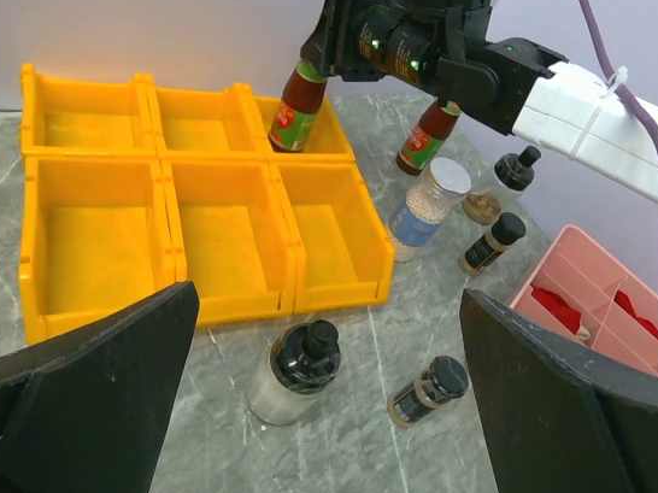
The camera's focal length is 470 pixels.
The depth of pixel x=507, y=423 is 10 cm.
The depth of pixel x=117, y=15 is 55 cm.
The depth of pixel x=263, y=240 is 55 cm.
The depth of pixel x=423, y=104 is 91 cm.
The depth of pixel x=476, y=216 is 75 cm.
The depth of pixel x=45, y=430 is 8 cm.
